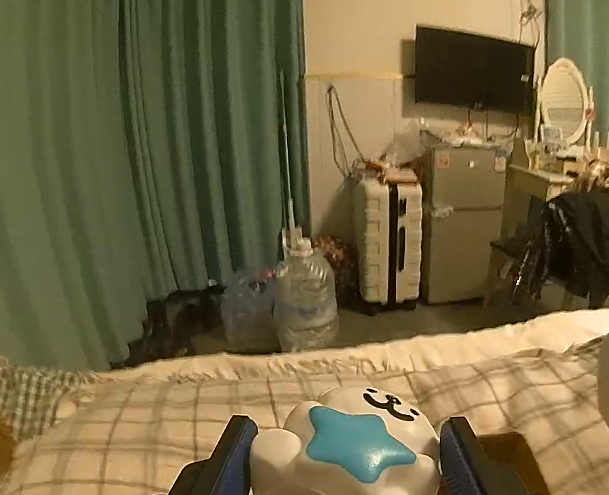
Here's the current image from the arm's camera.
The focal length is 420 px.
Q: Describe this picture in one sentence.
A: A gripper holds a white toy with a blue star and a small animal face above a bed with a checked cover, in a room with long curtains, a suitcase, a fridge and a wall-mounted TV.
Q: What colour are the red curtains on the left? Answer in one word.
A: Green
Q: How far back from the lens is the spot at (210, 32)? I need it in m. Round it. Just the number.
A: 2.0
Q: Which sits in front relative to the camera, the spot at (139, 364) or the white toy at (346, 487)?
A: white toy at (346, 487)
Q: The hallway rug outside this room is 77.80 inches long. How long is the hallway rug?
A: The hallway rug is 77.80 inches long.
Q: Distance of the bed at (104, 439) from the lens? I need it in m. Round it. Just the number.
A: 0.4
